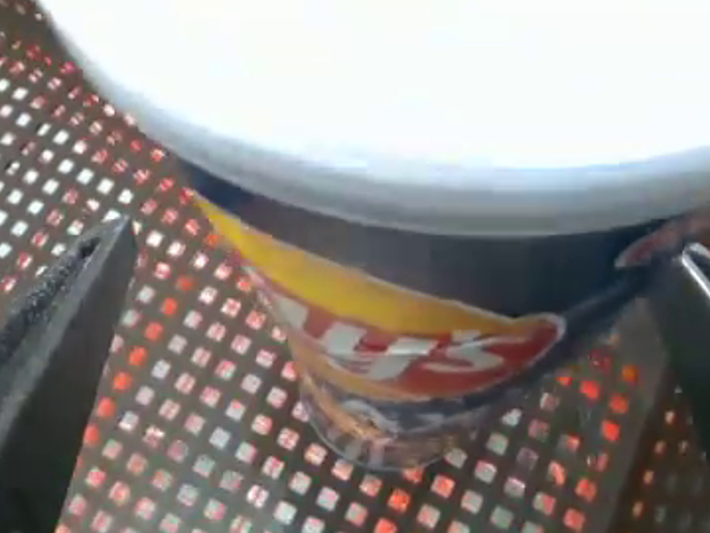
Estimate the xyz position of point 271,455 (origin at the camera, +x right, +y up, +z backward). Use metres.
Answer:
(-0.029, -0.066, -0.223)

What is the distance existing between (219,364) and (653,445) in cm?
15.3

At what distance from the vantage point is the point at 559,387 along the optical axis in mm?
232

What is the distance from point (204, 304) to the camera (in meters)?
0.24

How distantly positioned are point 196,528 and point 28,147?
0.575ft

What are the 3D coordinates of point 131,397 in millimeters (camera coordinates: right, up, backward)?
(-82, -48, -231)

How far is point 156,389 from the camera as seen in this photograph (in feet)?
0.76

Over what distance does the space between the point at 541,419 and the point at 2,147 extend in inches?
9.63

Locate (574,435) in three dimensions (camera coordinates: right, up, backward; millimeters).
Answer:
(77, -59, -225)

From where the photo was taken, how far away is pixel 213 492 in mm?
219

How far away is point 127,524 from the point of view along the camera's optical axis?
0.21m

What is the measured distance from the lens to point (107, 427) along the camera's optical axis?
0.747 ft

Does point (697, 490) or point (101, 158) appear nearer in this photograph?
point (697, 490)

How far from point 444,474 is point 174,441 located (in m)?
0.10

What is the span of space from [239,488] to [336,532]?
36 millimetres

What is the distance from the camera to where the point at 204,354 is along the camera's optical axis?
23.7cm

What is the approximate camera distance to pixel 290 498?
0.714 feet

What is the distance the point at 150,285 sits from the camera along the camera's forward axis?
0.813ft

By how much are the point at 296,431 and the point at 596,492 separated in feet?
0.34
